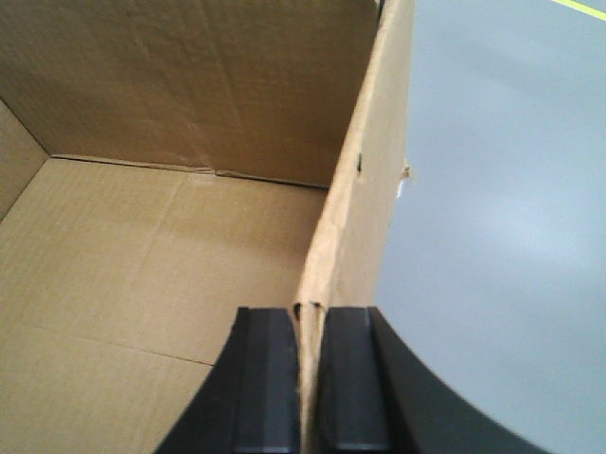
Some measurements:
1. distance camera pixel (x=312, y=289)
Roughly is fine.
11 cm
2. Report the depth value at pixel (x=43, y=392). Roughly is fine.
30 cm
3. I need to know: is pixel (x=20, y=217) over 90 cm from the camera?
no
4. Next, the distance between pixel (x=332, y=226) and pixel (x=43, y=392). Roughly is fine.
28 cm
5. Of pixel (x=332, y=226) and pixel (x=226, y=218), which has the smaller depth?
pixel (x=332, y=226)
6. How far is pixel (x=374, y=191) from me, looking through this camera? Roughly is fine.
19 cm
